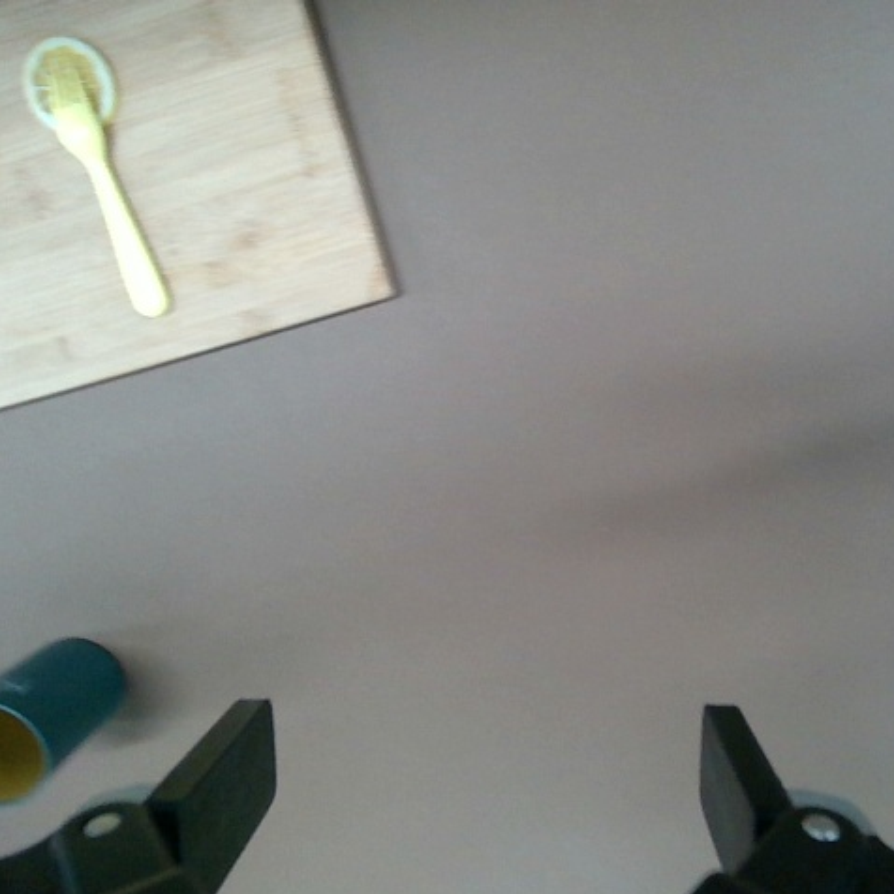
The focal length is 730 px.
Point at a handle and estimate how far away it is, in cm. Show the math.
Location: (139, 273)
Opposite edges: (100, 163), (156, 316)
Apparent size = √((156 − 100)² + (316 − 163)²) = 163 px
Physical size ≈ 10.2 cm
Distance from the camera = focal length × physical size / apparent size = 730 × 10.2 / 163 = 45.7 cm
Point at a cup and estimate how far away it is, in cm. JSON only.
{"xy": [2, 740], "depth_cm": 51.6}
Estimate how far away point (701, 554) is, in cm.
54.4
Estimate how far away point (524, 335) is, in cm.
51.2
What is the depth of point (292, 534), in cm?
54.7
